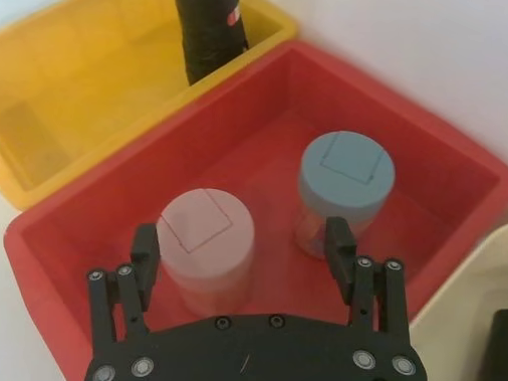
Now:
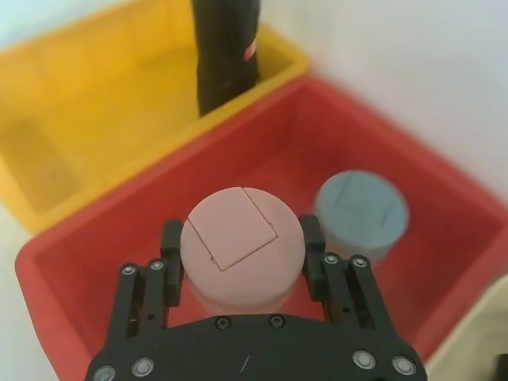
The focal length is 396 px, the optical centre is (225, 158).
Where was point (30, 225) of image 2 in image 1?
[17, 202]
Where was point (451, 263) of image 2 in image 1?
[448, 223]
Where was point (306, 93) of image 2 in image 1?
[295, 58]
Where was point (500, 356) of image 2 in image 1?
[498, 312]
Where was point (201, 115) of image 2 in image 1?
[190, 84]
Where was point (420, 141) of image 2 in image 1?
[412, 99]
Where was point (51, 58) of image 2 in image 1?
[39, 40]
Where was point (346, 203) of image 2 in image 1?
[332, 163]
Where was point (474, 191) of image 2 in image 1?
[468, 146]
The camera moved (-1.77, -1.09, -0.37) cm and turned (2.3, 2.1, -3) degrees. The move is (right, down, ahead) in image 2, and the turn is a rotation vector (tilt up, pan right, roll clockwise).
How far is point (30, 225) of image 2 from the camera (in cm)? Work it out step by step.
In image 1: (17, 202)
Lens distortion: small
With the camera's turn undone = (17, 202) rotated by (-2.3, -2.1, 3) degrees = (-5, 208)
Disparity in x = -5 - 30 = -35 px
Pixels from centre = -5 - 225 = -230 px
Depth = (focal length * move right - pixels from centre * move ahead) / disparity = (396 * (-1.77) - (-230) * (-0.37)) / (-35) = (-700.92 - 85.1) / (-35) = -786.02 / (-35) = 22.5 cm
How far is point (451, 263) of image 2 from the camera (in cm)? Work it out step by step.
In image 1: (448, 223)
Lens distortion: small
With the camera's turn undone = (448, 223) rotated by (-2.3, -2.1, 3) degrees = (427, 249)
Disparity in x = 427 - 451 = -24 px
Pixels from centre = 427 - 225 = 202 px
Depth = (focal length * move right - pixels from centre * move ahead) / disparity = (396 * (-1.77) - 202 * (-0.37)) / (-24) = (-700.92 - (-74.74)) / (-24) = -626.18 / (-24) = 26.1 cm
